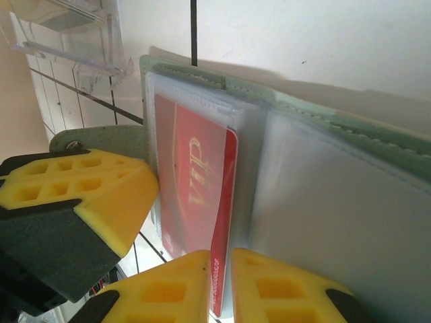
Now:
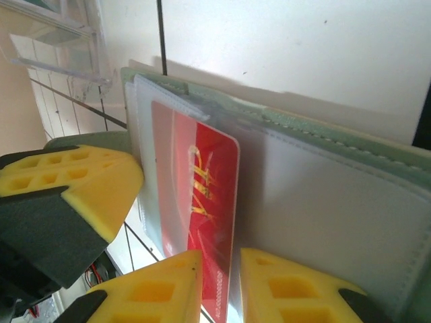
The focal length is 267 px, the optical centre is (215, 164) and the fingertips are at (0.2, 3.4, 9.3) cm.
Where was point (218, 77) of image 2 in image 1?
[262, 68]
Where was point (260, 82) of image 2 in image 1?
[325, 75]
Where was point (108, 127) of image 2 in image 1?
[118, 121]
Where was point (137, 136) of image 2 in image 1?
[154, 133]
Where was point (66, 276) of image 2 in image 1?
[74, 290]
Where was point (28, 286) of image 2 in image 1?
[33, 299]
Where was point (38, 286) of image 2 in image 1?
[43, 299]
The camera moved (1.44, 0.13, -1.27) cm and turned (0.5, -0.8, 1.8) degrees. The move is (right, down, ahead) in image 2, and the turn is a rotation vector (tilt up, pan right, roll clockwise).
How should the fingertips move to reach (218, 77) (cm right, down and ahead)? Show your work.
Match in image 1: (262, 68)
Lens distortion: small
With the camera's turn undone = (262, 68) rotated by (-0.5, 0.8, -1.8) degrees = (263, 69)
Shift in x = 263 - 218 = 45 px
Pixels from centre = 263 - 215 = 48 px
Depth = (focal length · move right - pixels from centre · move ahead) / shift = (267 · 1.44 - 48 · (-1.27)) / 45 = (384.48 - (-60.96)) / 45 = 445.44 / 45 = 9.9 cm
Right of the camera = (x - centre x) · depth / focal length = (218 - 215) · 9.9 / 267 = 0.1 cm
Down from the camera = (y - centre y) · depth / focal length = (77 - 164) · 9.9 / 267 = -3.2 cm
From the fingertips = (right, down, depth) - fingertips = (0.1, -3.2, 9.9) - (0.2, 3.4, 9.3) = (-0.1, -6.6, 0.6) cm
Between the fingers? no
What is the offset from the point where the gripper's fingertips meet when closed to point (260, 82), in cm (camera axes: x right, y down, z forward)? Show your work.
Match in image 1: (325, 75)
Lens distortion: small
With the camera's turn undone = (325, 75) rotated by (-0.5, 0.8, -1.8) degrees = (326, 74)
Shift in x = 326 - 260 = 66 px
Pixels from centre = 326 - 215 = 111 px
Depth = (focal length · move right - pixels from centre · move ahead) / shift = (267 · 1.44 - 111 · (-1.27)) / 66 = (384.48 - (-140.97)) / 66 = 525.45 / 66 = 8.0 cm
Right of the camera = (x - centre x) · depth / focal length = (260 - 215) · 8.0 / 267 = 1.3 cm
Down from the camera = (y - centre y) · depth / focal length = (82 - 164) · 8.0 / 267 = -2.5 cm
From the fingertips = (right, down, depth) - fingertips = (1.3, -2.5, 8.0) - (0.2, 3.4, 9.3) = (1.1, -5.9, -1.3) cm
Between the fingers? no
